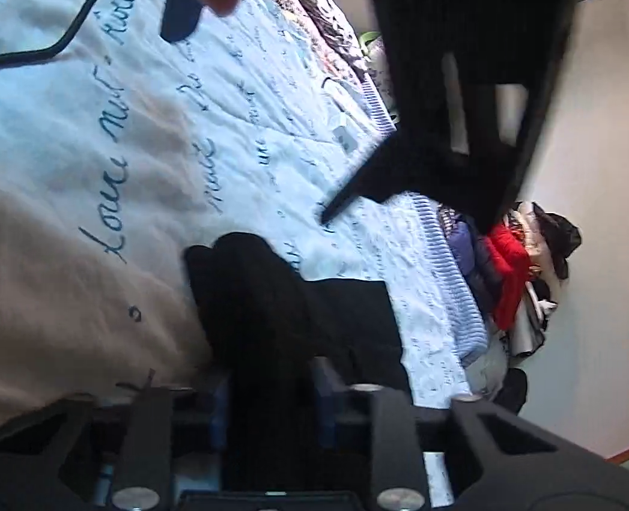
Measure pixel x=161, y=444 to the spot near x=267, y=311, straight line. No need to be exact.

approx 10cm

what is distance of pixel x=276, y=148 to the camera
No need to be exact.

Looks like 36cm.

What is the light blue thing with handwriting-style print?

It is a sheet of fabric covering the bed.

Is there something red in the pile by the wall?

Yes, there is a red piece of cloth in the pile.

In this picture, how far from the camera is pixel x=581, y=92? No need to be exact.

That's 268cm.

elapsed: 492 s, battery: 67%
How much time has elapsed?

492 s

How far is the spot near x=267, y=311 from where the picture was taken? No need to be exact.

I'd estimate 17cm.

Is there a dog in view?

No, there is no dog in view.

